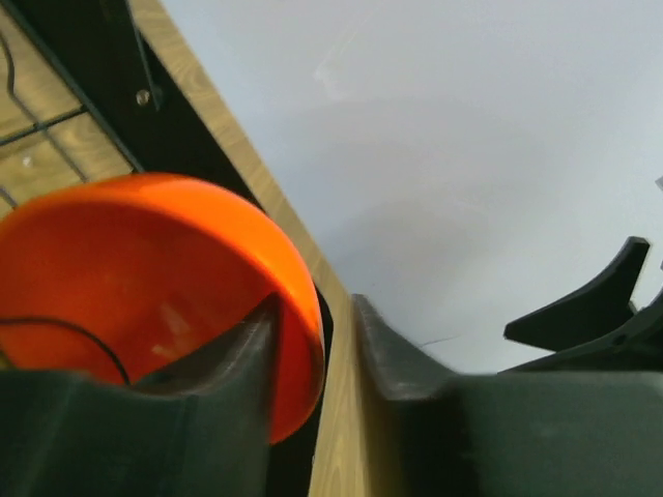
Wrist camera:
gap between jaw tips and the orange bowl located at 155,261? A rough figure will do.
approx 6 centimeters
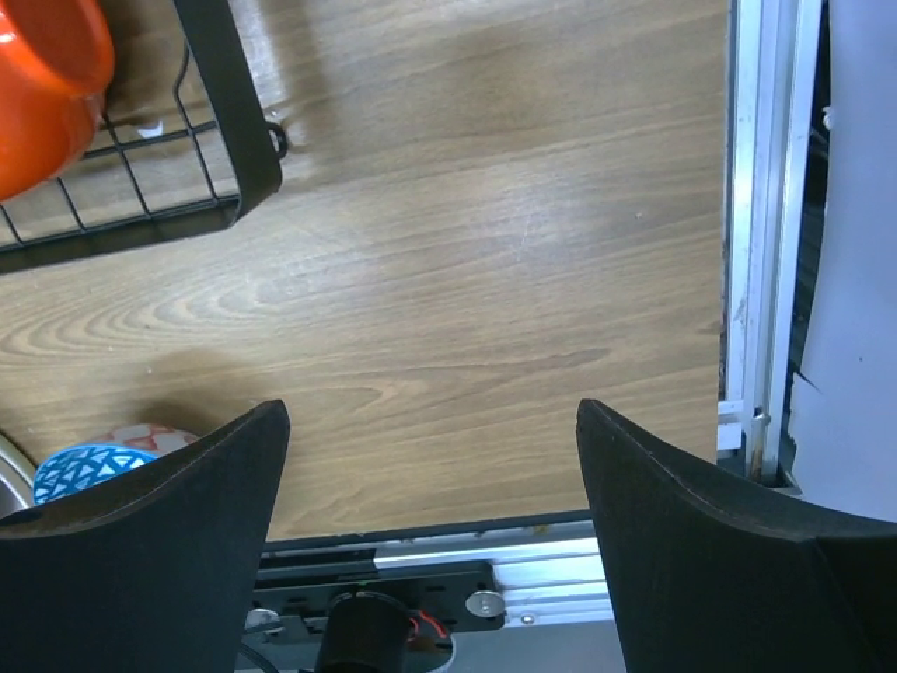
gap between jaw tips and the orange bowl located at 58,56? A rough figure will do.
approx 17 centimeters
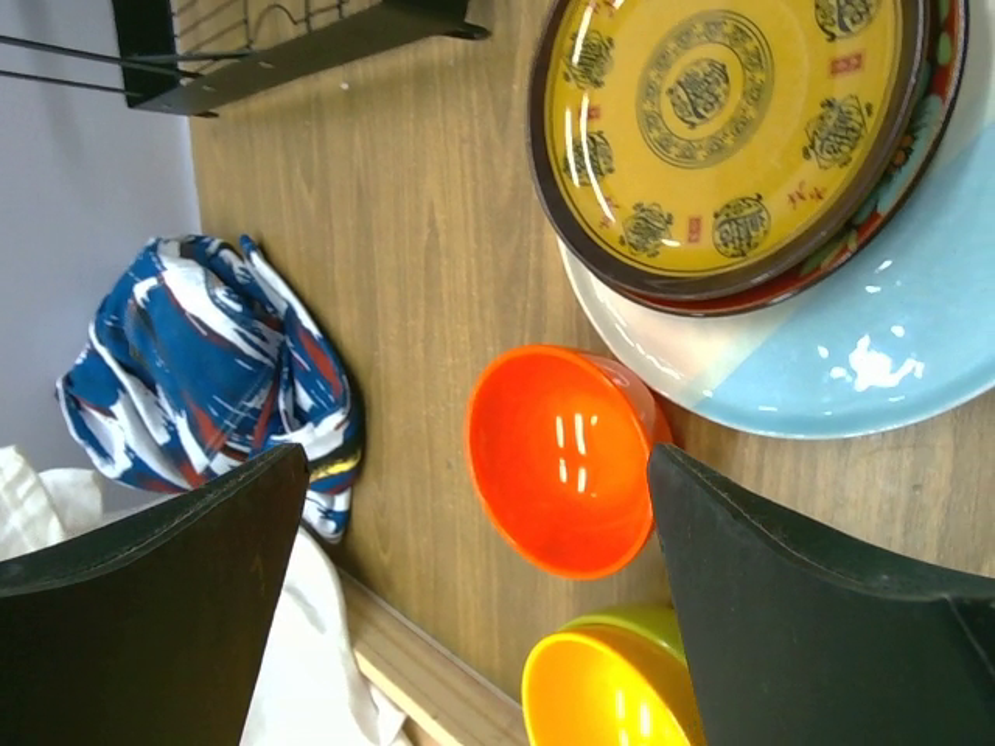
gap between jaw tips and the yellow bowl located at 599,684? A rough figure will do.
approx 20 centimeters
